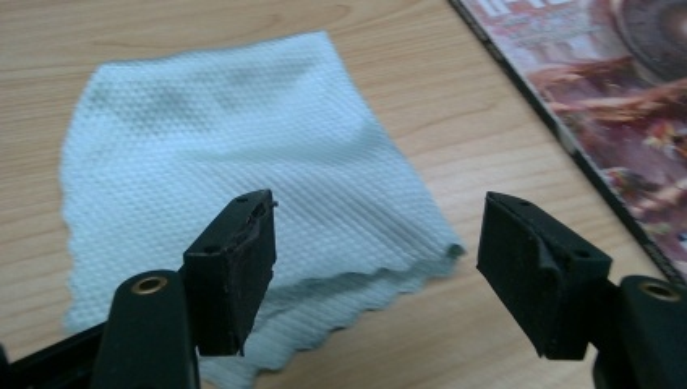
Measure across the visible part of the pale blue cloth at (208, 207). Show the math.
True size ≈ 13.9 cm
Endpoints: (70, 286), (373, 115)
Apparent size = √((373 - 70)² + (286 - 115)²) = 348 px
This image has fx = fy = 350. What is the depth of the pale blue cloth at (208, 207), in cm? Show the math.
Depth = focal length · true size / apparent size = 350 · 13.9 / 348 = 14.0 cm
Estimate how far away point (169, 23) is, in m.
0.194
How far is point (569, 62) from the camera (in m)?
0.187
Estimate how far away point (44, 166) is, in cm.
14.7
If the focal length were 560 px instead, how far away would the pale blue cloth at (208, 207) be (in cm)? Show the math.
Depth = focal length · true size / apparent size = 560 · 13.9 / 348 = 22.4 cm
